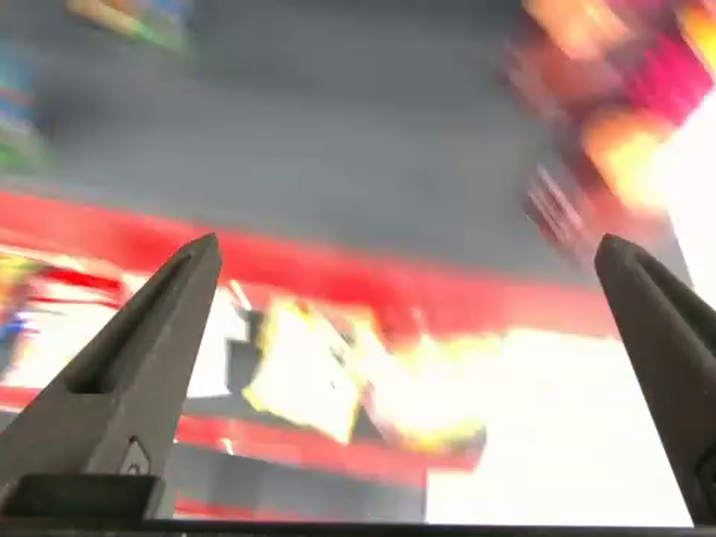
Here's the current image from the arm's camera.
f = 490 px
Q1. the depth at the surface at 173,346? [m] No need to be exact.
A1. 0.10

Q2. At what distance from the camera does the surface at 206,97 appear? [m] No need to be exact.
A2. 0.36

Q3. What depth would a depth sensor at the camera report for the surface at 111,57? [m] No need to be exact.
A3. 0.38

Q4. camera distance: the surface at 58,487 less than the surface at 446,205? Reply YES or NO.
A4. YES

Q5. Could you tell me how far apart the surface at 12,73 and the surface at 451,223 really are? [m] No need to be exact.
A5. 0.33

Q6. Along the viewing direction, how far away is the surface at 12,73? [m] No need to be exact.
A6. 0.35

Q7. At what distance from the camera does the surface at 451,223 appear? [m] No need to be exact.
A7. 0.32

